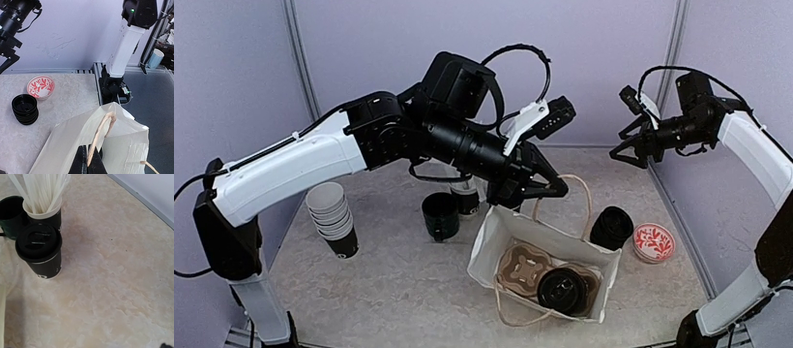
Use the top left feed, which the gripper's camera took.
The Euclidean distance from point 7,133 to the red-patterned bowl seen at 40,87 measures 0.245 metres.
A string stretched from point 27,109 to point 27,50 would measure 0.336 metres.
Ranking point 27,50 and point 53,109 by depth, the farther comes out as point 27,50.
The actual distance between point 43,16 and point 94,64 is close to 0.362 metres.
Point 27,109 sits 0.404 metres from the camera.
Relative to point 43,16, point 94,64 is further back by 0.218 metres.
